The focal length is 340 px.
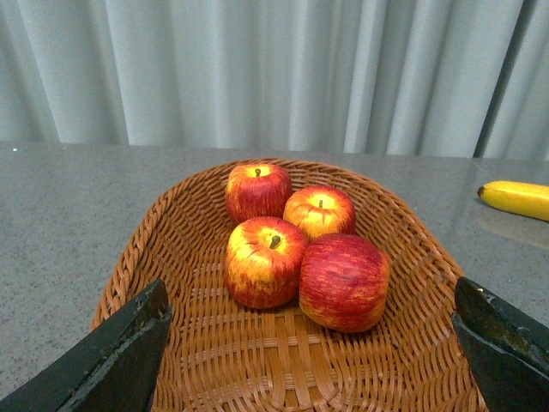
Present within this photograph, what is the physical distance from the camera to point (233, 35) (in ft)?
1.801

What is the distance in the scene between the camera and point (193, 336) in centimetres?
25.0

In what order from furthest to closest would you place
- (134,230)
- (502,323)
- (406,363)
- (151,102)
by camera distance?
1. (151,102)
2. (134,230)
3. (406,363)
4. (502,323)

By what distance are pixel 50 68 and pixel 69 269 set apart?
0.421m

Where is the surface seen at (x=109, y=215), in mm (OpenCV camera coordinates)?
(-203, 5, 418)

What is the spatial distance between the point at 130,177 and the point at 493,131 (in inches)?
24.87

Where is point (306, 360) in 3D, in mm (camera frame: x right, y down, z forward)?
(22, 103, 236)

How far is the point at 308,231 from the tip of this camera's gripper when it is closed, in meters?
0.185

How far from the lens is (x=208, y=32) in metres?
0.544

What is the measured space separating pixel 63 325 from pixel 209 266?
0.410 ft

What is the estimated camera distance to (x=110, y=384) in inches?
2.64

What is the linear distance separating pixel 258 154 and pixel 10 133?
48.1cm

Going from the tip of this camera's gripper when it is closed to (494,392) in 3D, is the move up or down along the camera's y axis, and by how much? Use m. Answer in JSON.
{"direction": "down", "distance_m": 0.026}

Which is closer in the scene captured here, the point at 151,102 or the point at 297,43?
the point at 297,43

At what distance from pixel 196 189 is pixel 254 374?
0.655ft

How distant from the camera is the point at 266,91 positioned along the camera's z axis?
624 millimetres

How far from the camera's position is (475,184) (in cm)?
53.1

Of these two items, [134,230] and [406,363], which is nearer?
[406,363]

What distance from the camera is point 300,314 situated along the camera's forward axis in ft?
0.888

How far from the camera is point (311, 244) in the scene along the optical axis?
0.824ft

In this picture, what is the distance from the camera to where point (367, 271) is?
22.4 cm

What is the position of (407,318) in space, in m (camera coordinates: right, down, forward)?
(0.099, 0.080, 0.254)

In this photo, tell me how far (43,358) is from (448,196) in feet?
1.636

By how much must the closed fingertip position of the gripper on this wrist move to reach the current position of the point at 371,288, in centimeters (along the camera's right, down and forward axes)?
(5.3, 3.3, 12.2)

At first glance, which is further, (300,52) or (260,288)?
(300,52)

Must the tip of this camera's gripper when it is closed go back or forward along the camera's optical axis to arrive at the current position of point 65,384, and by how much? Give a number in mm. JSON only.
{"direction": "back", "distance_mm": 41}

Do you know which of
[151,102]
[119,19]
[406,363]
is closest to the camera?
[406,363]
